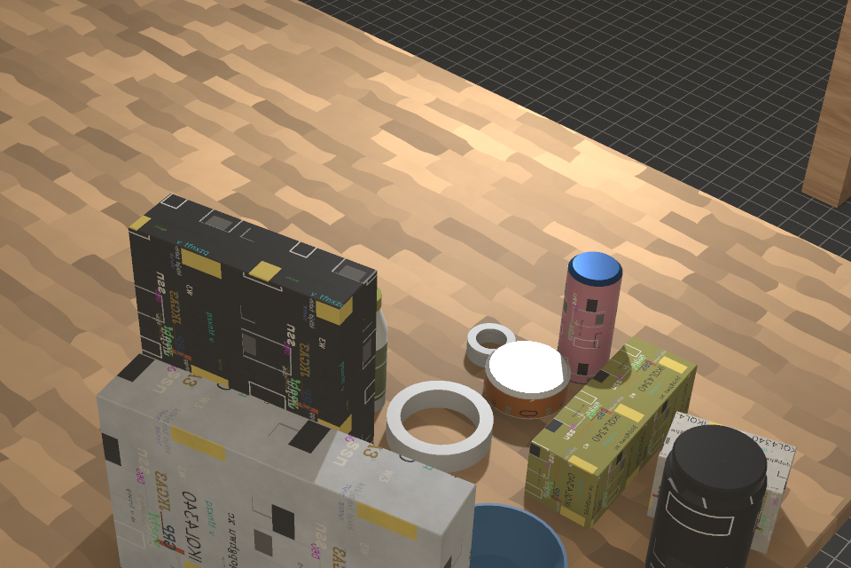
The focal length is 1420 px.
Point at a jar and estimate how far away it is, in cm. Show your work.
Position in the image: (708, 500)
Endpoints: (660, 491), (760, 511)
Apparent size = √((760 − 660)² + (511 − 491)²) = 102 px
Physical size ≈ 8.1 cm
Distance from the camera = focal length × physical size / apparent size = 1420 × 8.1 / 102 = 112.8 cm
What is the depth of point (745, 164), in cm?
286.8
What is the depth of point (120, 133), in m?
1.77
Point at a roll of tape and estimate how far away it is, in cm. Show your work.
Position in the image: (443, 399)
Endpoints: (390, 403), (490, 442)
Apparent size = √((490 − 390)² + (442 − 403)²) = 107 px
Physical size ≈ 10.5 cm
Distance from the camera = focal length × physical size / apparent size = 1420 × 10.5 / 107 = 139.3 cm
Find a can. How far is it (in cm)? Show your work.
Position in the image: (589, 313)
Endpoints: (562, 313), (615, 322)
Apparent size = √((615 − 562)² + (322 − 313)²) = 54 px
Physical size ≈ 5.2 cm
Distance from the camera = focal length × physical size / apparent size = 1420 × 5.2 / 54 = 136.7 cm
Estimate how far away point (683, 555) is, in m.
1.18
